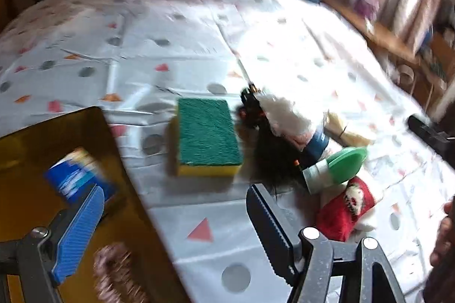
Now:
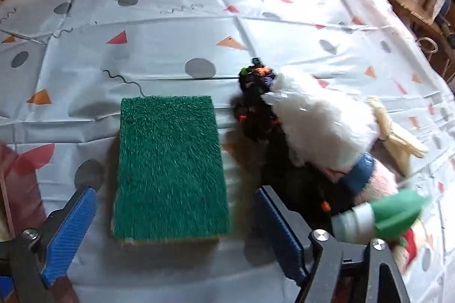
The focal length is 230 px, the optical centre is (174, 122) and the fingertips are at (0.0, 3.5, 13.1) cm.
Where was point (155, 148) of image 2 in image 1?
[199, 121]
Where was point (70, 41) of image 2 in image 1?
[127, 65]
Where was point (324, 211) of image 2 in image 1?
[296, 166]
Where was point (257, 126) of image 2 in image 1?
[251, 119]
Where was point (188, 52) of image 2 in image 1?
[208, 79]
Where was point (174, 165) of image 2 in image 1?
[209, 130]
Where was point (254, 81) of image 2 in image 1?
[250, 94]
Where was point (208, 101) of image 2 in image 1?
[225, 103]
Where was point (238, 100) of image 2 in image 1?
[240, 107]
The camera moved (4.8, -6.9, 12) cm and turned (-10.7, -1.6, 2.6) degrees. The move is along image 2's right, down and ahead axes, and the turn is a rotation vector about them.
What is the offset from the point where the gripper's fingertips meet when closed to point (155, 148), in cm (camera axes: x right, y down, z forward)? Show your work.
Match in image 1: (199, 121)
Lens distortion: small
With the camera's turn undone = (199, 121) rotated by (10.7, 1.6, -2.6) degrees = (205, 76)
Disparity in y = 76 − 148 = -72 px
Pixels from centre = 76 − 122 = -46 px
Depth = (focal length × move down − pixels from centre × move ahead) ÷ disparity = (230 × (-6.9) − (-46) × 12) ÷ (-72) = (-1587 − (-552)) ÷ (-72) = -1035 ÷ (-72) = 14.4 cm
Right of the camera = (x − centre x) × depth ÷ focal length = (155 − 174) × 14.4 ÷ 230 = -1.2 cm
Down from the camera = (y − centre y) × depth ÷ focal length = (148 − 122) × 14.4 ÷ 230 = 1.6 cm
From the fingertips = (right, down, depth) − fingertips = (-1.2, 1.6, 14.4) − (0.0, 3.5, 13.1) = (-1.2, -1.9, 1.3) cm
Between the fingers? no
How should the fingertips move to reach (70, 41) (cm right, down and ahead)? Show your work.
Match in image 1: (127, 65)
Lens distortion: too large to triangulate
Depth ≈ 24.7 cm
Right of the camera ≈ -12.7 cm
Down from the camera ≈ -10.0 cm
From the fingertips = (right, down, depth) − fingertips = (-12.7, -10.0, 24.7) − (0.0, 3.5, 13.1) = (-12.7, -13.5, 11.6) cm
Between the fingers? no
